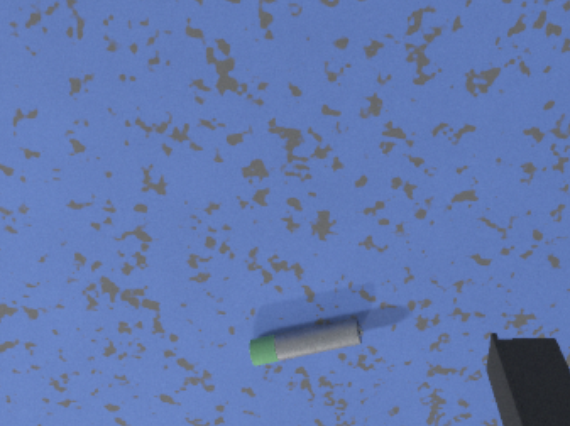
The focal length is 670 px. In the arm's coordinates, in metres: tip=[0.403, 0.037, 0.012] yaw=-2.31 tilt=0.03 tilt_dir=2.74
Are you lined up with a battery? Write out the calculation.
Battery: at (305, 342)
Where the gripper would land: (270, 121)
Error right in the image ≈ 0.012 m
Error up in the image ≈ -0.090 m
Image right, in the arm's axes = (cos(yaw), sin(yaw)) = (cos(-2.31), sin(-2.31)) = (-0.674, -0.739)
Image up, in the arm's axes = (-sin(yaw), cos(yaw)) = (0.739, -0.674)
Move = error right · image right + error up · image up = 0.012 · (-0.674, -0.739) + (-0.090) · (0.739, -0.674) = (-0.075, 0.052) m
Target = tip + move = (0.403, 0.037) + (-0.075, 0.052) = (0.328, 0.089) m
Distance to move = √((-0.075)² + 0.052²) = 0.091 m
Lined up (within 0.02 m)? 0.091 ≥ 0.02, so no
